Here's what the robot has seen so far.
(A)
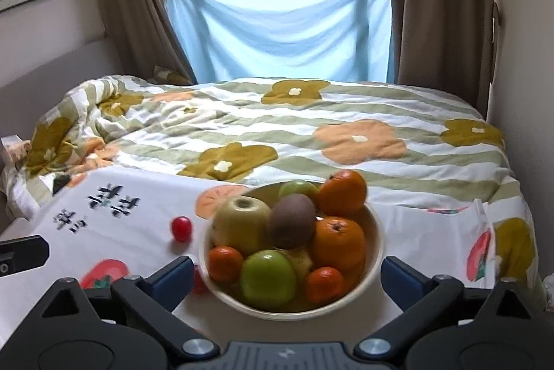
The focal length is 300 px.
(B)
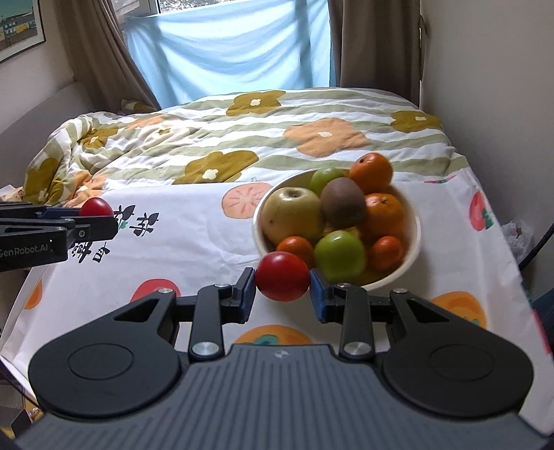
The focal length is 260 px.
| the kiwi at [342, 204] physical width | 5 cm. |
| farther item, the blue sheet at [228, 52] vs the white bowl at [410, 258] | The blue sheet. |
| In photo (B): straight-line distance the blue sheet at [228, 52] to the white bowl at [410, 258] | 158 cm. |
